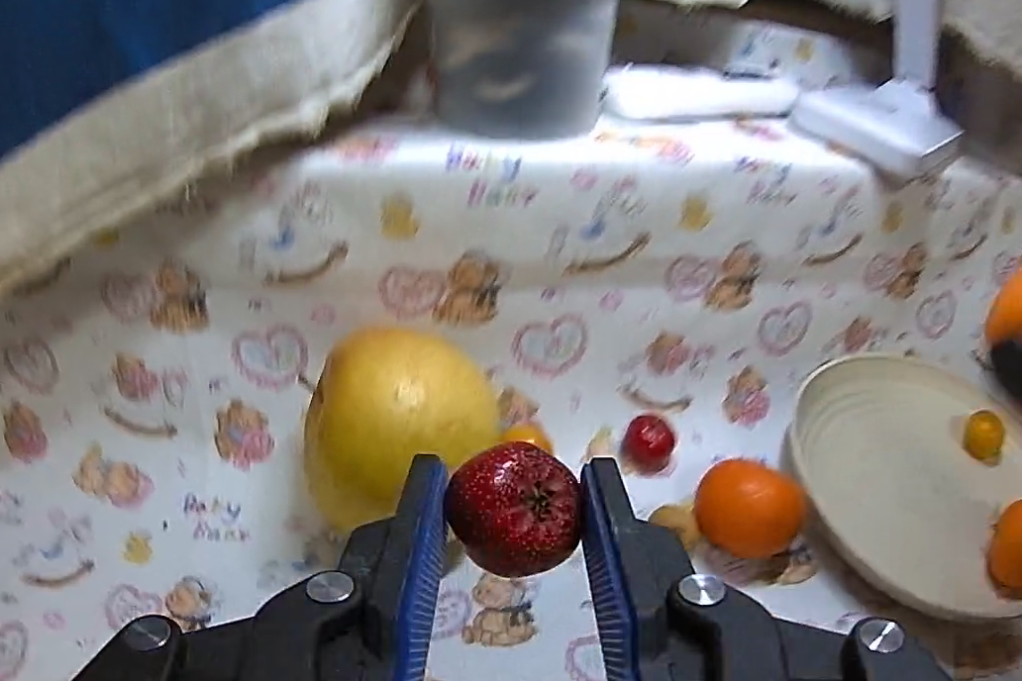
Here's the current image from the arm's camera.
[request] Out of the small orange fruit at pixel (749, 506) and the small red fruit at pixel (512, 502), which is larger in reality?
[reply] small orange fruit
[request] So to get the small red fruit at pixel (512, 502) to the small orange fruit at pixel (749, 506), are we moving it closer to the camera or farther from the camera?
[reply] farther
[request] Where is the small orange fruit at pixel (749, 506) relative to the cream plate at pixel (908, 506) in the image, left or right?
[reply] left
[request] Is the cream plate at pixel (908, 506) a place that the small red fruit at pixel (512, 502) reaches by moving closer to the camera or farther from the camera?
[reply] farther
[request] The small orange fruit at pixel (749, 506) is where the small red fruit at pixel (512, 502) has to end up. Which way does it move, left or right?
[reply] right
